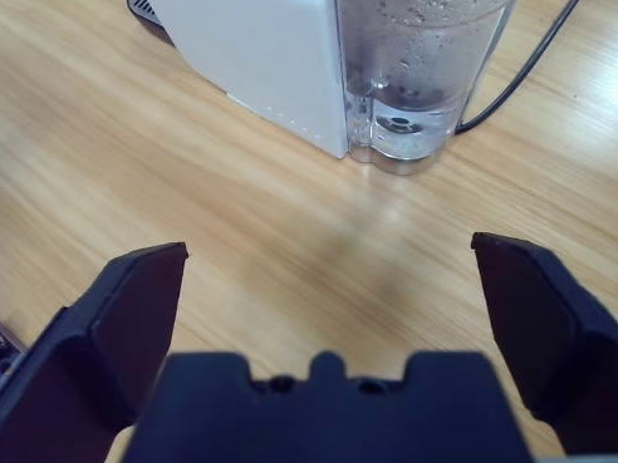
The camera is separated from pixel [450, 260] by 275 millimetres.
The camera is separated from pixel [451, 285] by 269 millimetres.
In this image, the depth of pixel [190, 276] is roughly 301 millimetres.
